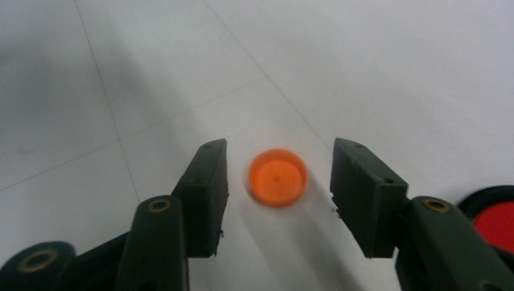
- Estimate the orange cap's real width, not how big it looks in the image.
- 27 millimetres
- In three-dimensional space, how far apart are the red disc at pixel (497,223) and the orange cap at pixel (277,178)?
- 83 millimetres
